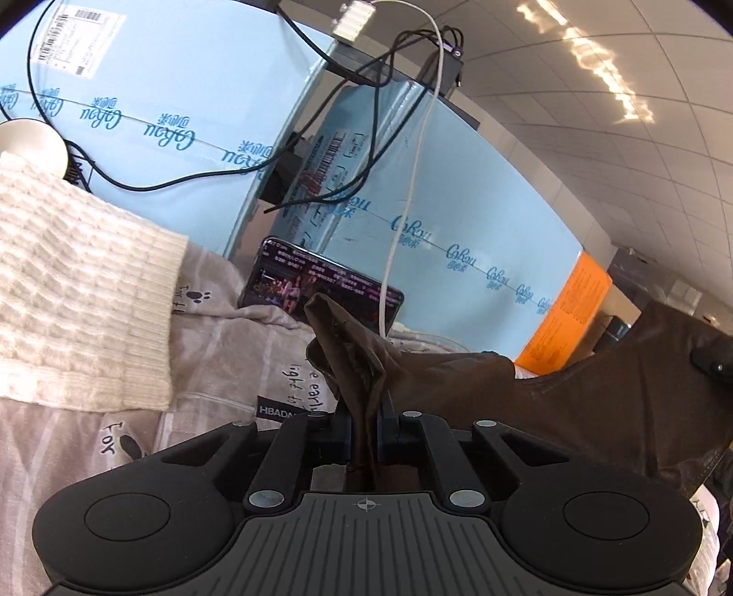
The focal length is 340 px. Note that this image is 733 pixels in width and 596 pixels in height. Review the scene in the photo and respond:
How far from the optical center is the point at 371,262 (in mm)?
349

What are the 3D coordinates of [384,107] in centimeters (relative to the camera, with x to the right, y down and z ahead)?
(1.6, -19.6, 28.1)

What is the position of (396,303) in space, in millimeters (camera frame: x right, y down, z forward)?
(31, -13, 364)

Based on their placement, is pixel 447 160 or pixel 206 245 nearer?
pixel 206 245

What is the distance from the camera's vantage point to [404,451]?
3.68 inches

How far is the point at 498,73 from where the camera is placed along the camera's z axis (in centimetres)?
257.5

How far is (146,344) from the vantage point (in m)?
0.166

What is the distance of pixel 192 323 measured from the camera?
8.76 inches

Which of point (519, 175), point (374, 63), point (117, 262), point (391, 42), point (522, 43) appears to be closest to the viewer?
point (117, 262)

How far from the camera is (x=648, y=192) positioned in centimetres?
271.1

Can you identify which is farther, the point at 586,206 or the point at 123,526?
the point at 586,206

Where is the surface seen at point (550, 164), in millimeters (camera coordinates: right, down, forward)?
(2626, -2167, 4072)

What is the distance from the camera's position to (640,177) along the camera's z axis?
2588 millimetres

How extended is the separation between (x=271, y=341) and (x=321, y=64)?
24.6 cm

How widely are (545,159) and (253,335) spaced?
16.682 feet

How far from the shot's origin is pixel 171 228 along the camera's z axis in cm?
27.3

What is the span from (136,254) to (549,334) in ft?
2.402

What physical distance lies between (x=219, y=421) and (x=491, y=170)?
14.62 inches

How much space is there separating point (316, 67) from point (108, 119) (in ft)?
0.671

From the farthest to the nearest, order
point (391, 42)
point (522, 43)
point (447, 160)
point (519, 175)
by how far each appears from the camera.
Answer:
point (391, 42), point (522, 43), point (519, 175), point (447, 160)

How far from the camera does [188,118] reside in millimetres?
237

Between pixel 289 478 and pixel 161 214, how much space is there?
0.294 metres

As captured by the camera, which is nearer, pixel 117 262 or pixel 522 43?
pixel 117 262
